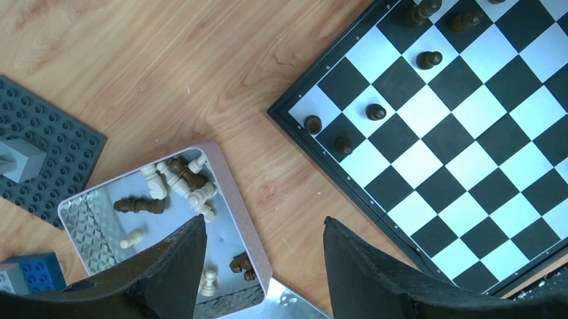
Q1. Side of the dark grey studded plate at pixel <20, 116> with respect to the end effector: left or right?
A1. From the hand's current position, the dark grey studded plate at pixel <20, 116> is to the left.

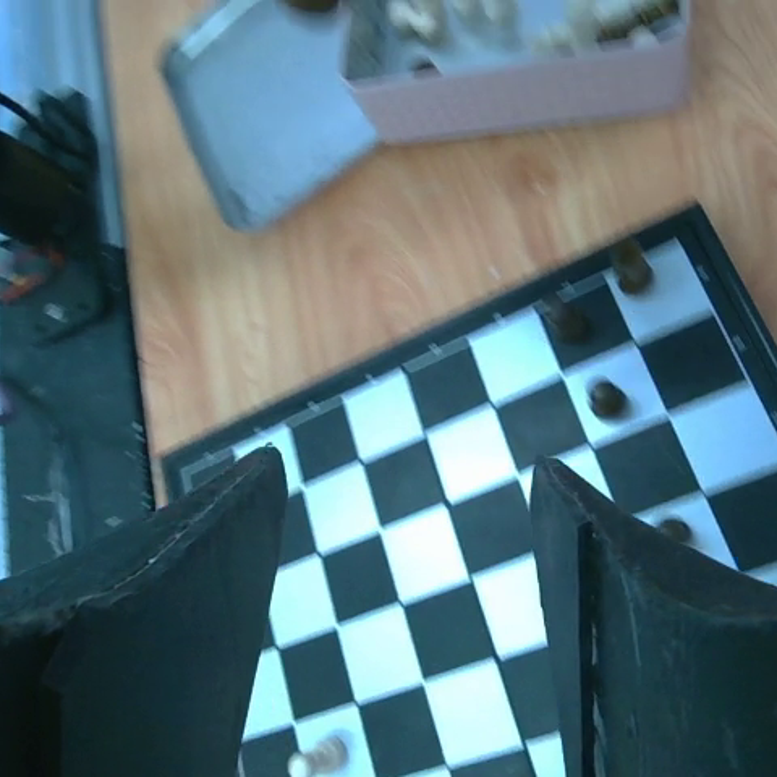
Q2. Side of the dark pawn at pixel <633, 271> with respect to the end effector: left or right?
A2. From the hand's current position, the dark pawn at pixel <633, 271> is to the right.

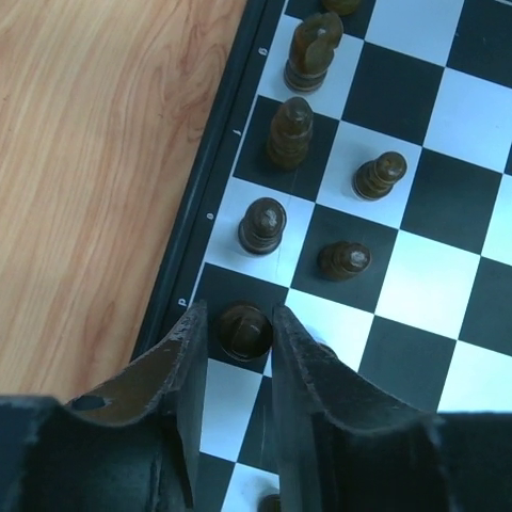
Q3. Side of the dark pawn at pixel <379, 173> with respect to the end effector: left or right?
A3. From the hand's current position, the dark pawn at pixel <379, 173> is to the right.

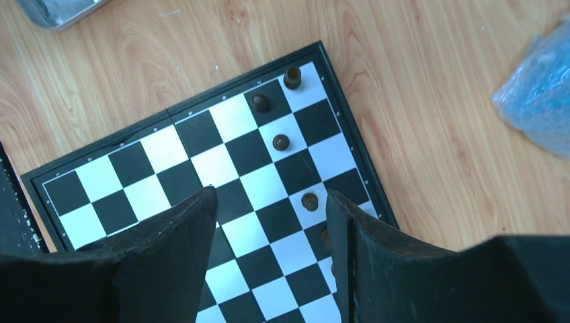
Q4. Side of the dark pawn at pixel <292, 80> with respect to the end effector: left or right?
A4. From the hand's current position, the dark pawn at pixel <292, 80> is to the right.

